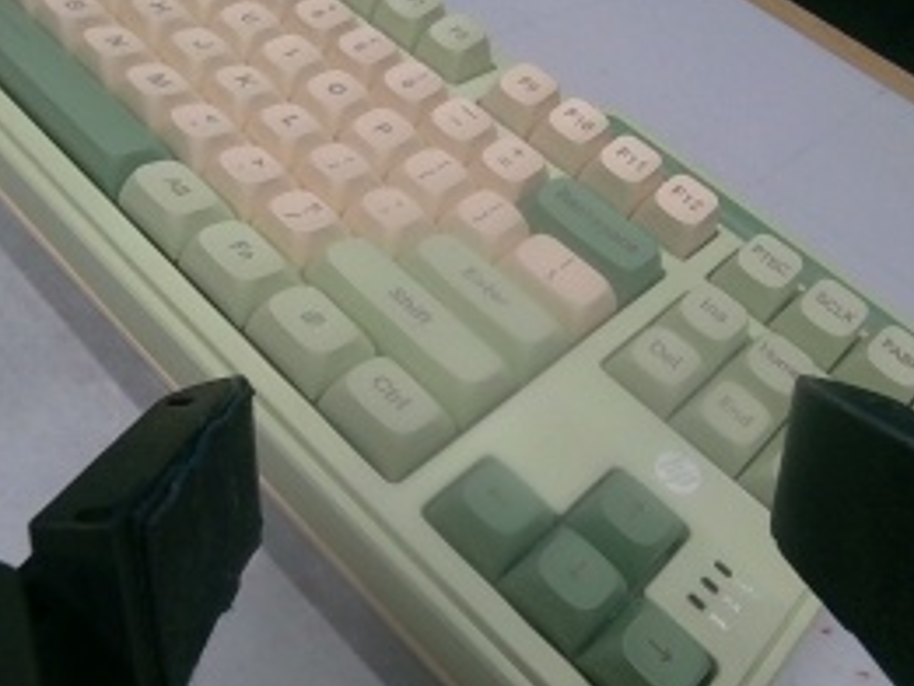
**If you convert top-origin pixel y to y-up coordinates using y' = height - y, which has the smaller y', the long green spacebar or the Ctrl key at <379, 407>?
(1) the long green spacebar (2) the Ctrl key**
(2)

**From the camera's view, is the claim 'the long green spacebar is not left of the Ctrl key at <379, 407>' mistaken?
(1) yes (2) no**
(1)

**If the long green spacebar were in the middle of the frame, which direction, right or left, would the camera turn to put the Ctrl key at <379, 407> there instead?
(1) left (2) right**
(2)

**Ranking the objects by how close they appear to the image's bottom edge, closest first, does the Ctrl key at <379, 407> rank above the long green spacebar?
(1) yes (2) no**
(1)

